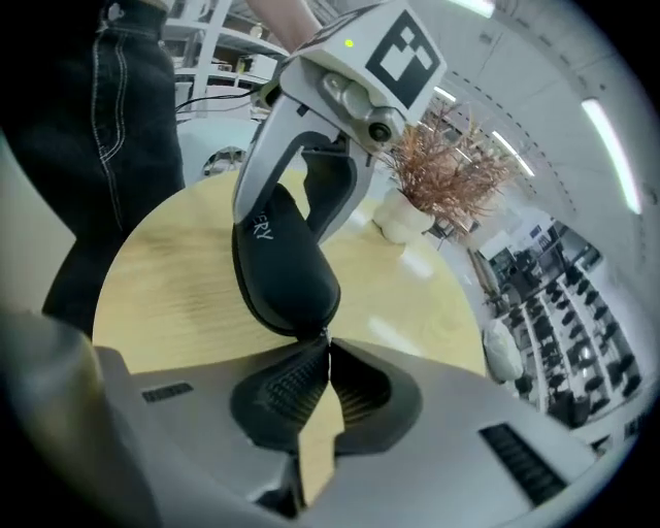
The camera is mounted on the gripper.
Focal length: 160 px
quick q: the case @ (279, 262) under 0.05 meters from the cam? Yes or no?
No
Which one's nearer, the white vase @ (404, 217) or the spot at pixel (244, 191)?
The spot at pixel (244, 191) is closest.
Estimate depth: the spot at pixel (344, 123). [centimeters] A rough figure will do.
Estimated at 9 centimeters.
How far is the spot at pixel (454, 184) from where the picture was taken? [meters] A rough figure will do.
The depth is 0.16 meters.
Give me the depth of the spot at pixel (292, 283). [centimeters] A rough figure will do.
Close to 9 centimeters.
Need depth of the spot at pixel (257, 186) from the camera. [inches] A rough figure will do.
Roughly 3 inches.
